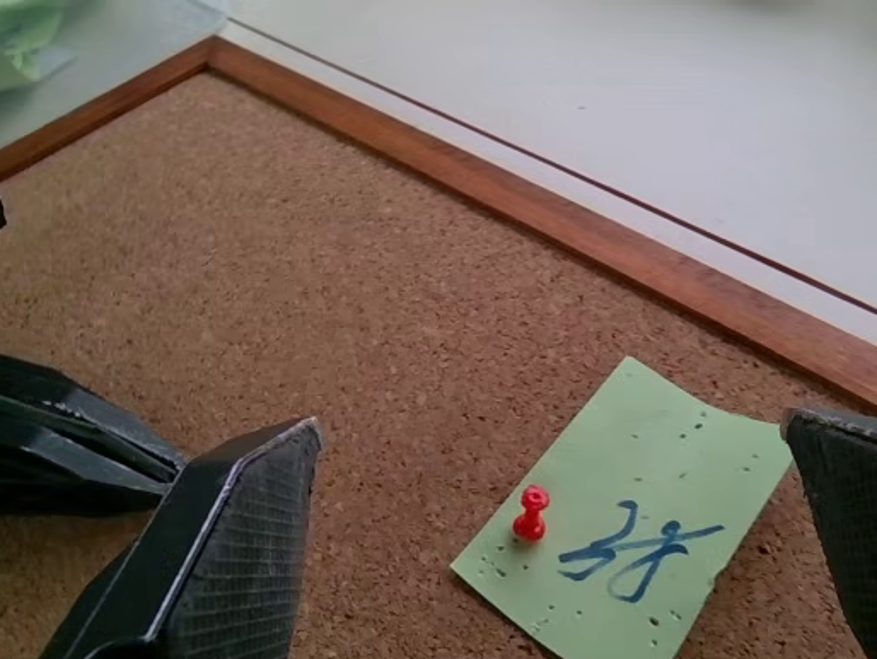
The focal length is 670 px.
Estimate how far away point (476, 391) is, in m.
0.18
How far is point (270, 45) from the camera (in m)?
0.30
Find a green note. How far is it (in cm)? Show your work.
Position in the image: (637, 524)
Edges: (540, 459), (718, 573)
Size in pixels = √((718 - 540)² + (573 - 459)²) = 211 px
Actual size ≈ 4.8 cm
Depth = focal length · actual size / size in pixels = 670 · 4.8 / 211 = 15.2 cm
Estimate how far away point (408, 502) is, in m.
0.16
